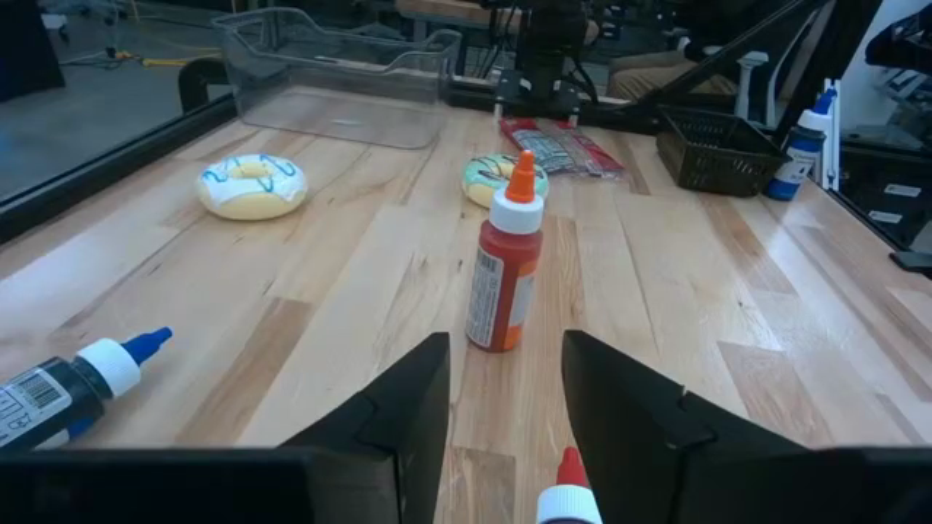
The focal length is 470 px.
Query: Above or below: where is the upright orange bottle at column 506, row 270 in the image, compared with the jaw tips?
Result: above
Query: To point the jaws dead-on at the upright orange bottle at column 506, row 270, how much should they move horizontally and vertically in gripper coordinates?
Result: right: 9 millimeters; down: 32 millimeters
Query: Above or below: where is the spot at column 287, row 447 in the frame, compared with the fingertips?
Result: below
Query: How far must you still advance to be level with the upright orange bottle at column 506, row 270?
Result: 139 millimeters
